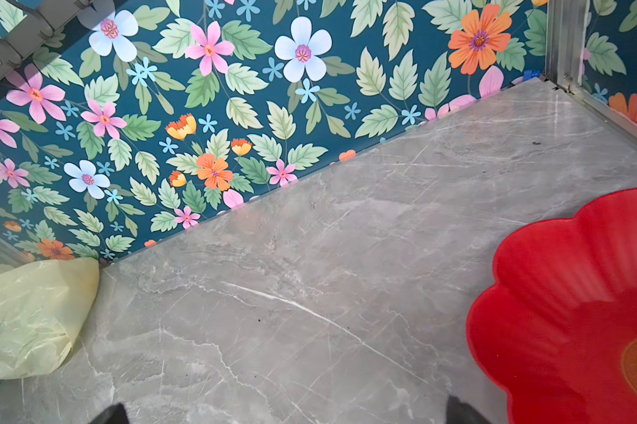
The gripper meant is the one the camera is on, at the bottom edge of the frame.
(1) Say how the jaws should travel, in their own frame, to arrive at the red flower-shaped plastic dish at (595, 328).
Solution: Right: 25.9 cm, down: 9.3 cm, forward: 14.6 cm.
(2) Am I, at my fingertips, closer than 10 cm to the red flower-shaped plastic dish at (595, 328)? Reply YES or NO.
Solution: NO.
